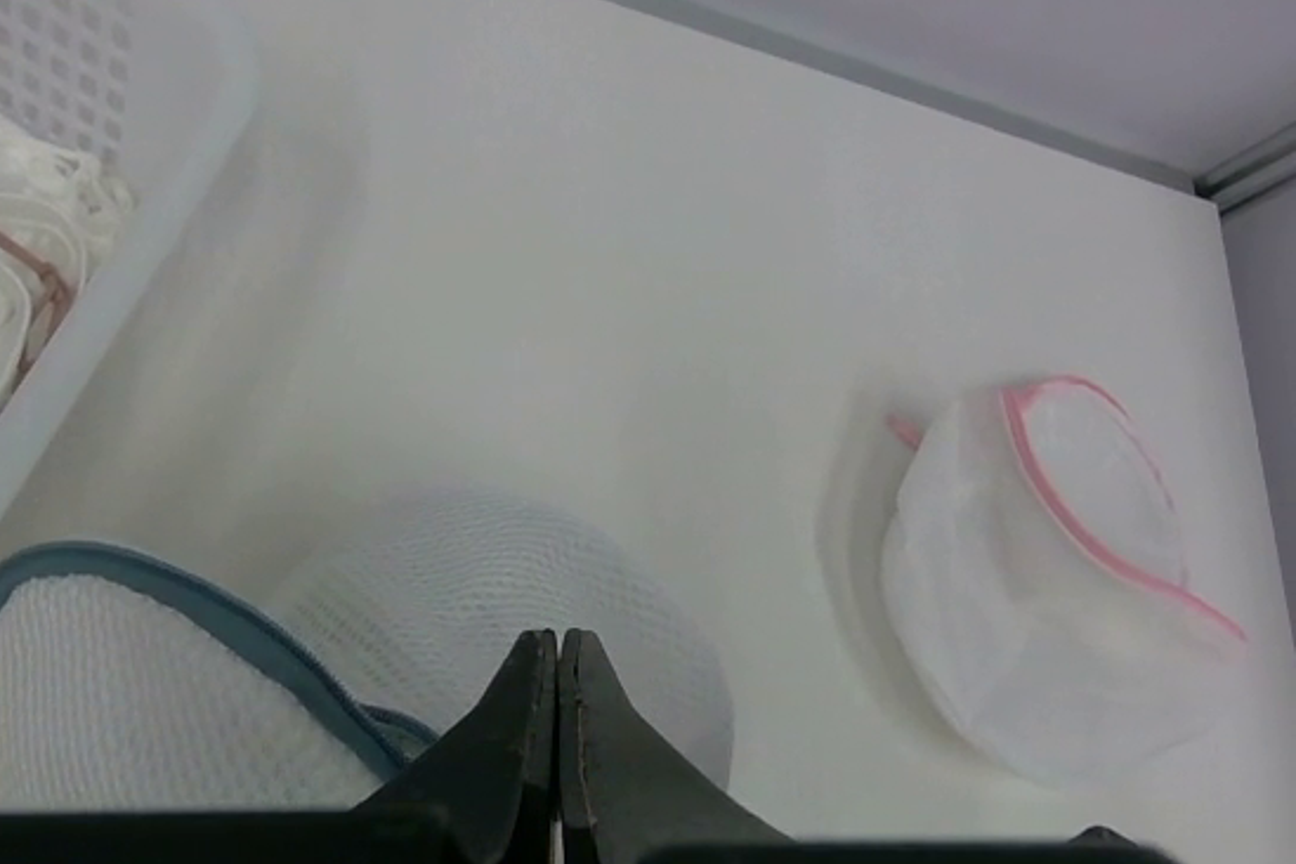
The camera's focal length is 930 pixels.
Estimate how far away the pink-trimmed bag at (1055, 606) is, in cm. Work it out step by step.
Actual size ≈ 20.2 cm
Opposite edges: (949, 401), (1137, 764)
Apparent size = √((1137 - 949)² + (764 - 401)²) = 409 px
Depth = focal length · actual size / apparent size = 930 · 20.2 / 409 = 45.9 cm
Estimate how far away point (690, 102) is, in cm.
50.1
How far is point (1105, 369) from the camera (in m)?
0.577
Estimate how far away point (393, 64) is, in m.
0.437
